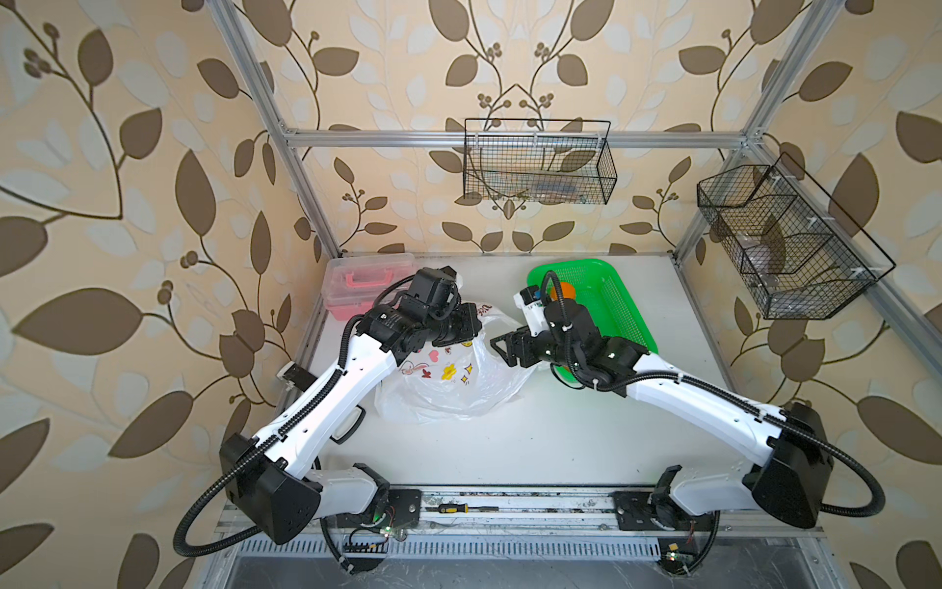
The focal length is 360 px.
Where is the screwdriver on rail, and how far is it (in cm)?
(446, 508), 74.5 cm
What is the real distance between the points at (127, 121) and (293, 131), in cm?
40.5
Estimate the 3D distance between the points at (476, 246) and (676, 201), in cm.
64.4
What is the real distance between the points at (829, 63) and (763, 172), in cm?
22.5
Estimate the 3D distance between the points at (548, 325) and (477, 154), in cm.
58.9
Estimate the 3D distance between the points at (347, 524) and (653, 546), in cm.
61.0
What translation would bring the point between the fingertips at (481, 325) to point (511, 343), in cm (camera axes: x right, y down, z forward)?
5.7, 2.5, -8.3
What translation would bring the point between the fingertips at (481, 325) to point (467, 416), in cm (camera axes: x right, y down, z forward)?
-3.0, 20.0, 2.7
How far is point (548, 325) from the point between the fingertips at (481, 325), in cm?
20.9
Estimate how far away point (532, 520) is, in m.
0.74
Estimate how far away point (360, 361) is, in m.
0.47
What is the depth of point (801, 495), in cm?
40.2
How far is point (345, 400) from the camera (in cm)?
44.9
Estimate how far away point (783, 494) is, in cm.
41.8
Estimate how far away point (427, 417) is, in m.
0.78
